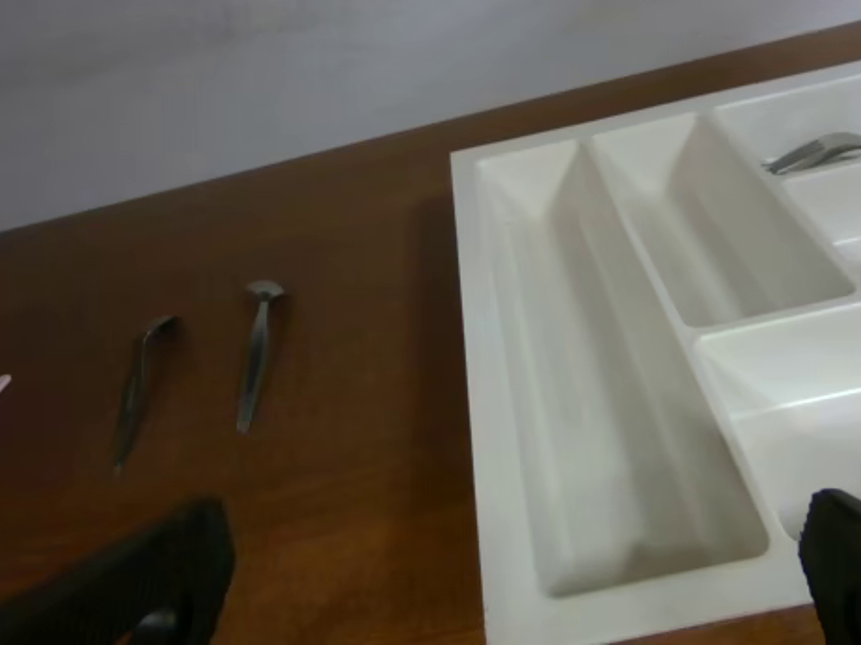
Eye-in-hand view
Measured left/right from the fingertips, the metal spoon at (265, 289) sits 7.1 inches to the left.
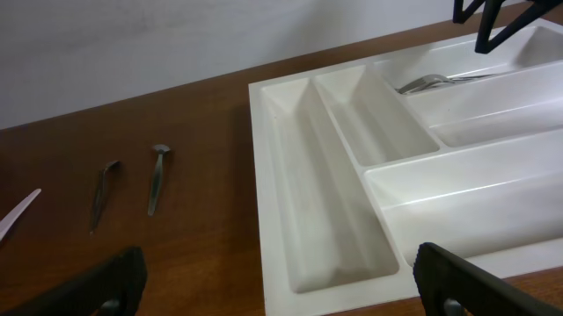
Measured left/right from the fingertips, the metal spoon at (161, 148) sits 7.2 inches to the left.
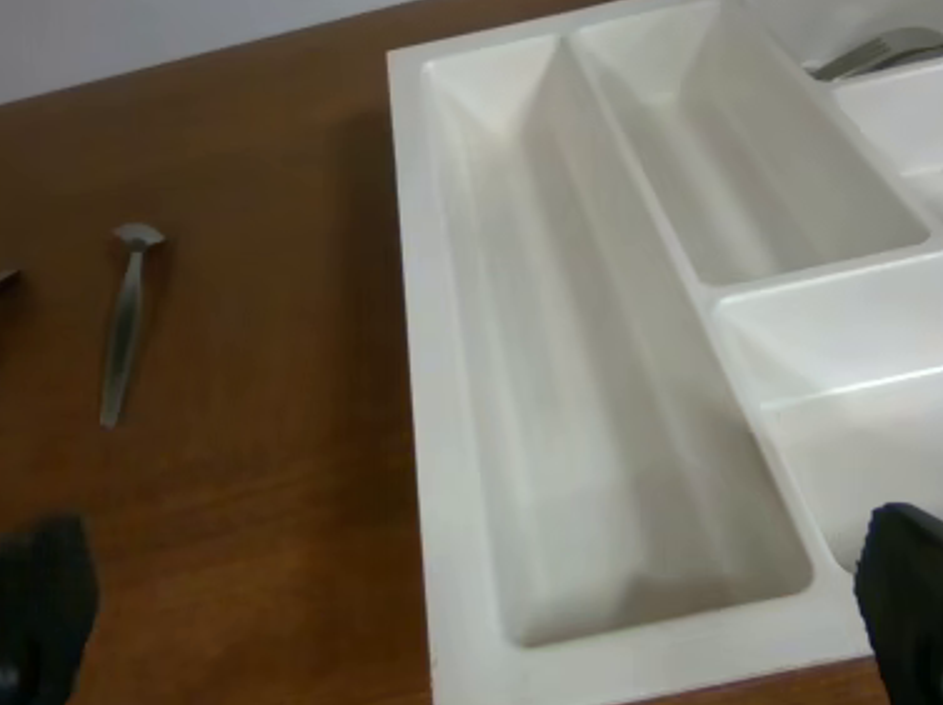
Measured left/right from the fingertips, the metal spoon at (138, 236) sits 6.9 inches to the left.
